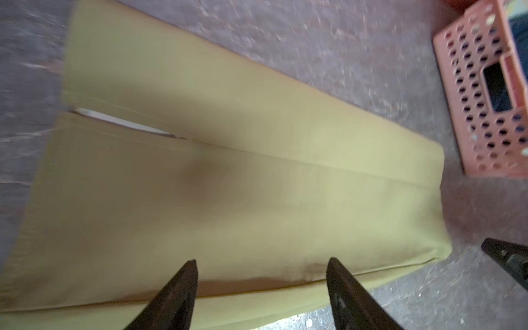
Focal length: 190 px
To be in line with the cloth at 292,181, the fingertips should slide 0.031 meters to the right.
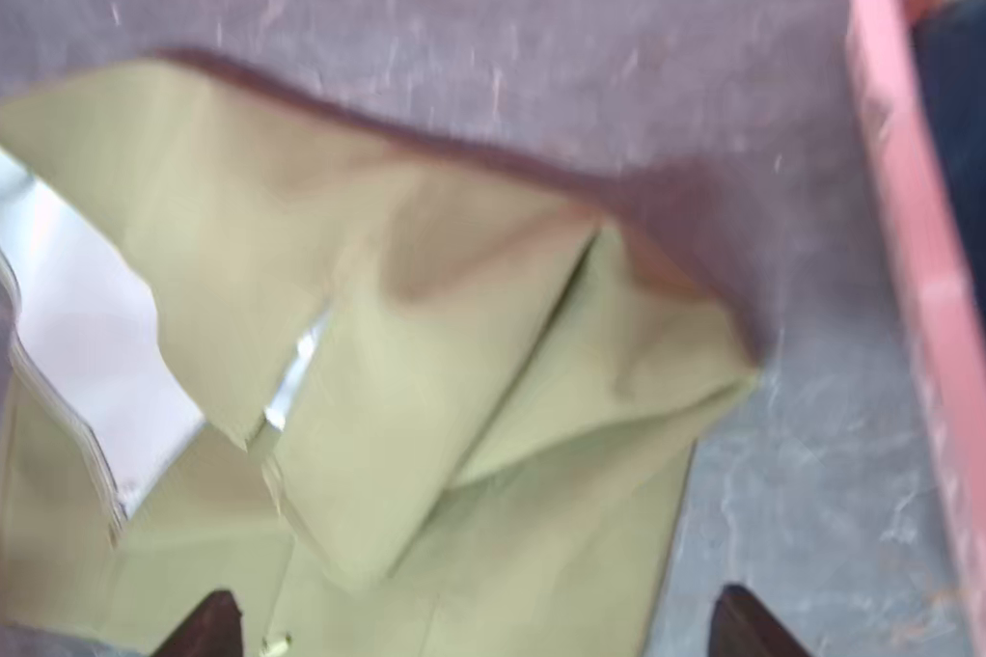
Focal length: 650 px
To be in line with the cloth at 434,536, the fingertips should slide 0.014 meters to the left.
